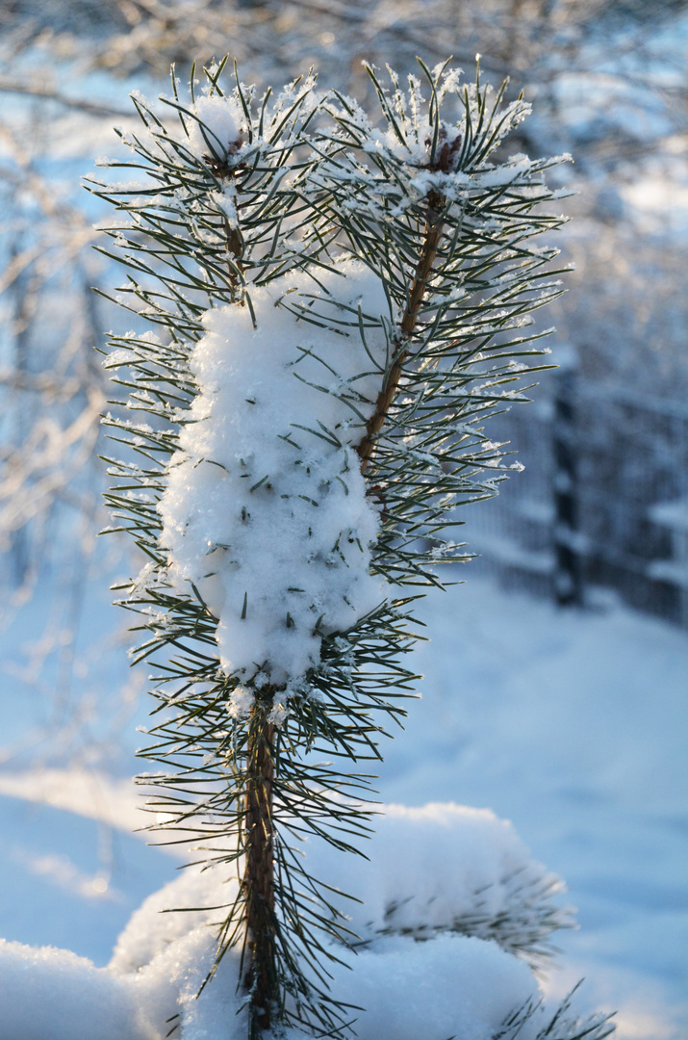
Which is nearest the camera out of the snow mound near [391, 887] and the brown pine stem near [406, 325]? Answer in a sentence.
It's the brown pine stem.
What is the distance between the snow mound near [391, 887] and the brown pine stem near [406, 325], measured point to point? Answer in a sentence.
They're about 27.9 centimeters apart.
